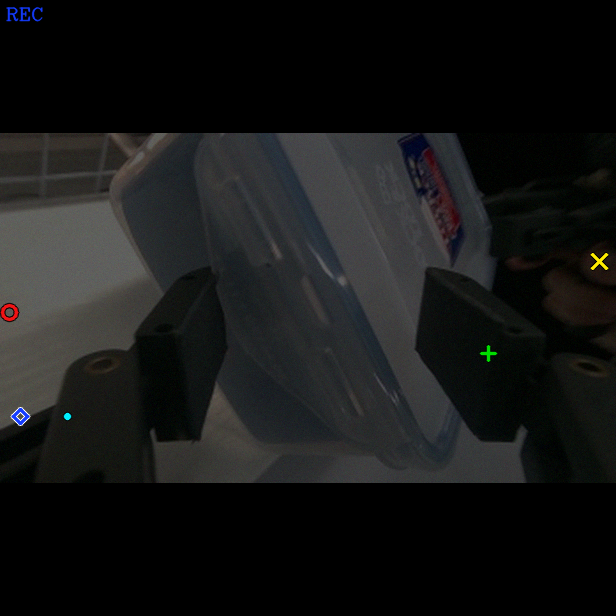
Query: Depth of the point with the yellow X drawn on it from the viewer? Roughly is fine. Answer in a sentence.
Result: That's 24 cm.
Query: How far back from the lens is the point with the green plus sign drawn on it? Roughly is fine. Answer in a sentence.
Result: The point with the green plus sign drawn on it sits about 8 cm away.
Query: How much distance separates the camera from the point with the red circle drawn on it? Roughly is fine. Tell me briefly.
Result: 32 cm or so.
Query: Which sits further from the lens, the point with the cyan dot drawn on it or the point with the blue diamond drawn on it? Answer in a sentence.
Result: The point with the blue diamond drawn on it is deeper.
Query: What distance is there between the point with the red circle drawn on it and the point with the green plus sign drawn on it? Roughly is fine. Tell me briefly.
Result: 38 cm
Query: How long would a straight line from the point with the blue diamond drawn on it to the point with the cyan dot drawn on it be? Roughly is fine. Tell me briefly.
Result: Looks like 28 cm.
